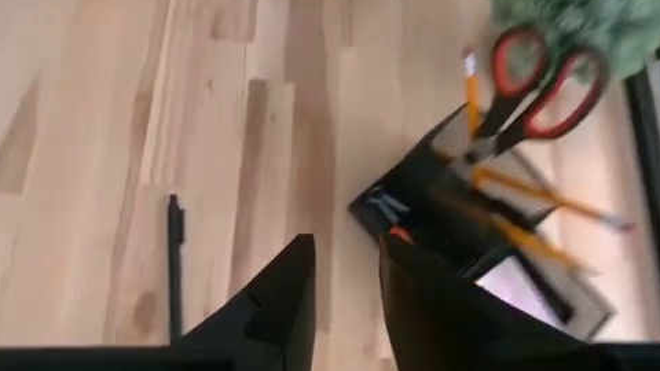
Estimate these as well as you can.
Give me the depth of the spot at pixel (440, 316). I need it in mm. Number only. 69
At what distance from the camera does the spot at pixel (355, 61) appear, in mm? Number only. 448
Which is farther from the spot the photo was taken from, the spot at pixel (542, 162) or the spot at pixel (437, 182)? spot at pixel (542, 162)
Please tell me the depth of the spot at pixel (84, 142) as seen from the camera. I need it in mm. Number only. 381
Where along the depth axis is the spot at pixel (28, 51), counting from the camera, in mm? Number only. 394
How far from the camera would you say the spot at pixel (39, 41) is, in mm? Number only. 398
